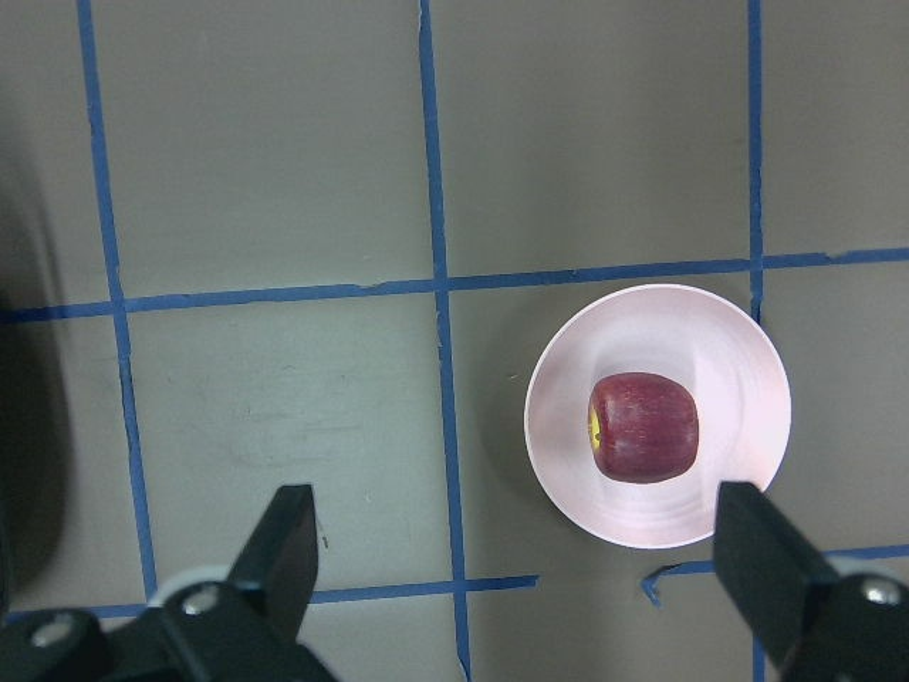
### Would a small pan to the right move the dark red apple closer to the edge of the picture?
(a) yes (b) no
b

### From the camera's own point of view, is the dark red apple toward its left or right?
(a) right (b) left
a

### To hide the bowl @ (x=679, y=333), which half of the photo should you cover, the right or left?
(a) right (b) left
a

